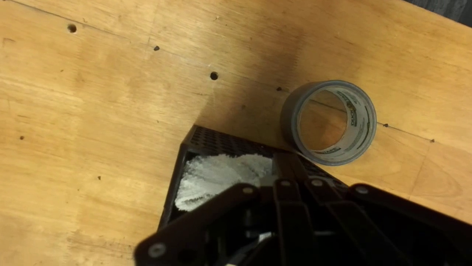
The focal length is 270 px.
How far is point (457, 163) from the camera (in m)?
0.356
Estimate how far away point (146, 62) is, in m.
0.302
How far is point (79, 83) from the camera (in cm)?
29.8
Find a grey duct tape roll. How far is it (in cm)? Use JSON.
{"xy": [344, 152], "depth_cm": 30.3}
